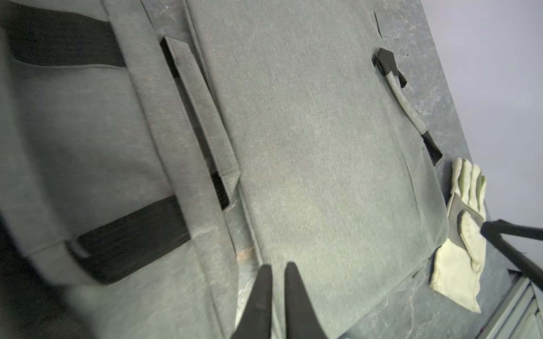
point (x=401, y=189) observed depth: 27.4 cm
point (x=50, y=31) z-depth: 12.5 cm
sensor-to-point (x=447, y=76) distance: 46.0 cm
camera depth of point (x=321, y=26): 24.3 cm
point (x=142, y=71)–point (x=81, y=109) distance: 4.7 cm
